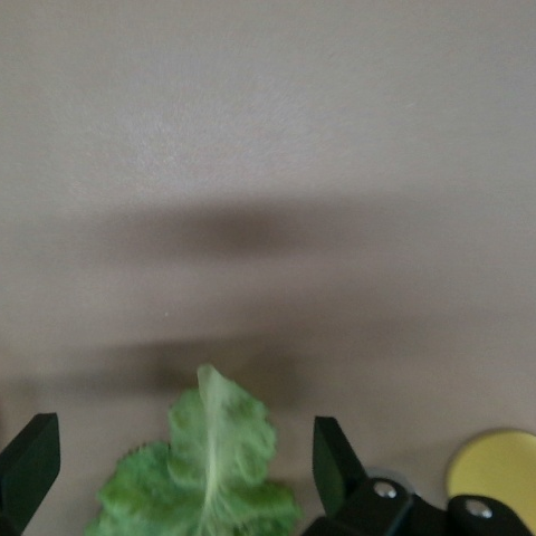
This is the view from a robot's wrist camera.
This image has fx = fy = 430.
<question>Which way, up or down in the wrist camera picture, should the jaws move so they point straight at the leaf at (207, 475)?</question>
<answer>Down</answer>
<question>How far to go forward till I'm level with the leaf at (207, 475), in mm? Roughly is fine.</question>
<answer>67 millimeters</answer>
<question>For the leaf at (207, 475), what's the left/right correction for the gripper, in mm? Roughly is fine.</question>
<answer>5 millimeters to the right</answer>
